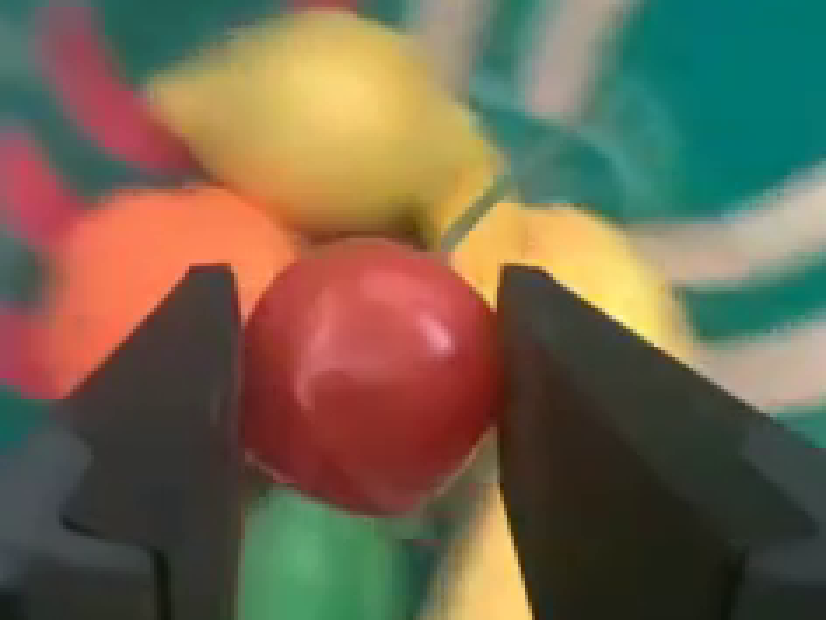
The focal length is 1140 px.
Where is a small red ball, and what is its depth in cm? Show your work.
Location: (372, 352)
Edges: (371, 239), (371, 513)
Apparent span = 513 - 239 = 274 px
Actual span ~ 2.3 cm
Depth = focal length * actual span / apparent span = 1140 * 2.3 / 274 = 9.6 cm
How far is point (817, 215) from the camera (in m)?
0.20
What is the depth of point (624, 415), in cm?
7.6
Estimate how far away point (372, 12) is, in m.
0.25
